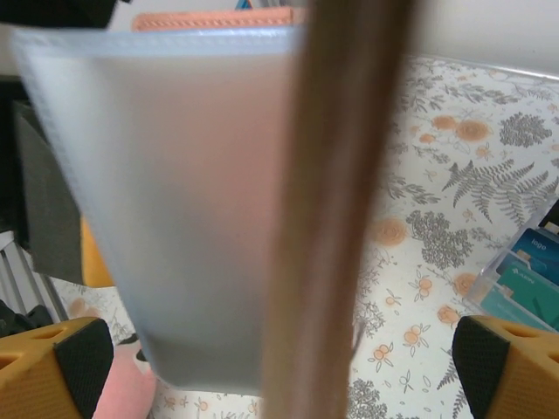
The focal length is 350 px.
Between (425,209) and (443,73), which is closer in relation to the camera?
(425,209)

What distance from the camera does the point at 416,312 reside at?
0.361 metres

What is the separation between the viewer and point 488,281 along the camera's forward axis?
31.9 centimetres

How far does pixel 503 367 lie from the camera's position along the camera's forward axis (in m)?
0.075

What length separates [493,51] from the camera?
0.573 m

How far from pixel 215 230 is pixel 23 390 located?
48 millimetres

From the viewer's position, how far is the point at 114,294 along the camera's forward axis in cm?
50.6

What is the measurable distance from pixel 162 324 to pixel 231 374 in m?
0.027

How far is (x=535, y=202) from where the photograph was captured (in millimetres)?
388

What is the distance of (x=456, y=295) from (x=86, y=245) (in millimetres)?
361

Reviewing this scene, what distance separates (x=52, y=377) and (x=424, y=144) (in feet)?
1.643

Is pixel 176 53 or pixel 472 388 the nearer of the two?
pixel 176 53

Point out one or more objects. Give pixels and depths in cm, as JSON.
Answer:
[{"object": "translucent sleeve", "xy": [175, 201], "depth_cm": 8.0}]

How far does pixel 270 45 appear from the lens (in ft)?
0.209

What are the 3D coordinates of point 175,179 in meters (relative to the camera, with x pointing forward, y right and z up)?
(0.077, -0.024, 0.007)

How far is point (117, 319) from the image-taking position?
18.81 inches

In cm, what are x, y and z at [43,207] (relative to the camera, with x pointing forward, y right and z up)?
(11.0, -7.6, 0.0)

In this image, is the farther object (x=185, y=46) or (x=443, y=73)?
(x=443, y=73)
